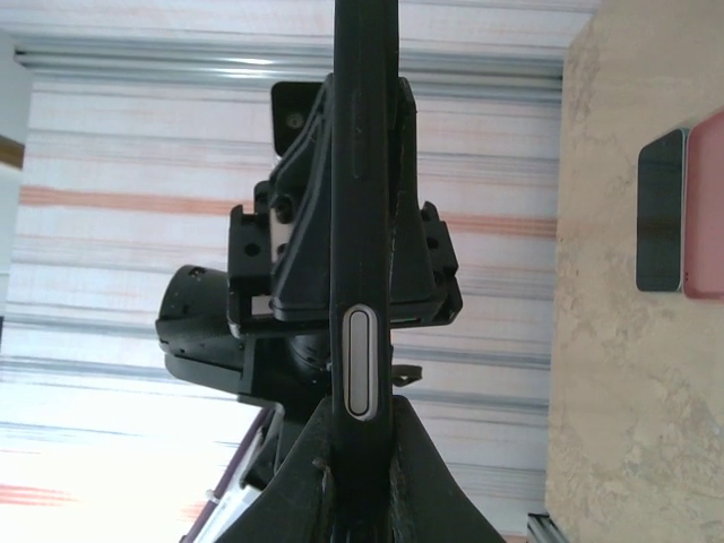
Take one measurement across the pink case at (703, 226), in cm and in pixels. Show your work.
Physical span ≈ 14.7 cm
Opposite edges: (703, 122), (703, 298)
Span in the image = 298 - 122 = 176 px
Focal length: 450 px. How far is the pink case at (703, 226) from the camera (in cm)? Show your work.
Distance from the camera = focal length * physical span / span in the image = 450 * 14.7 / 176 = 37.6 cm
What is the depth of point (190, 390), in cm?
76.7
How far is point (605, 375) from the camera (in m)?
0.511
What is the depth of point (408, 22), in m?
0.657
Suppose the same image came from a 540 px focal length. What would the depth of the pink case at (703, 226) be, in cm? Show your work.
Distance from the camera = focal length * physical span / span in the image = 540 * 14.7 / 176 = 45.1 cm
